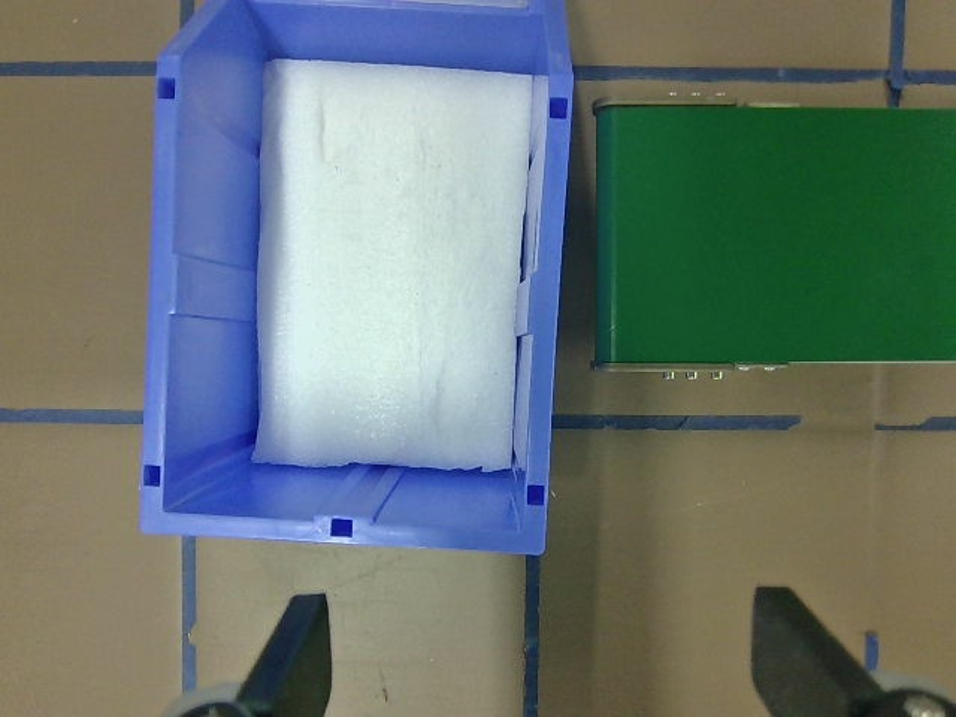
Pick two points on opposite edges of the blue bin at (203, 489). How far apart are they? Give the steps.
Physical size ≈ 20.0 cm
Edges: (151, 261), (558, 277)
Size in pixels = sqrt((558 - 151)^2 + (277 - 261)^2) = 407 px
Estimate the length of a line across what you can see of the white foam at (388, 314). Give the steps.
Physical size ≈ 25.4 cm
Edges: (382, 464), (398, 67)
Size in pixels = sqrt((398 - 382)^2 + (464 - 67)^2) = 397 px
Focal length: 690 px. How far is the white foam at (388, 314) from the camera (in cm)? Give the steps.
Depth = focal length * physical size / size in pixels = 690 * 25.4 / 397 = 44.1 cm
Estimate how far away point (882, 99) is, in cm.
47.2
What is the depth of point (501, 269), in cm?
44.3
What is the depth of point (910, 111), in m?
0.40
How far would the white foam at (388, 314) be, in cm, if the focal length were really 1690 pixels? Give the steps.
Depth = focal length * physical size / size in pixels = 1690 * 25.4 / 397 = 108.1 cm
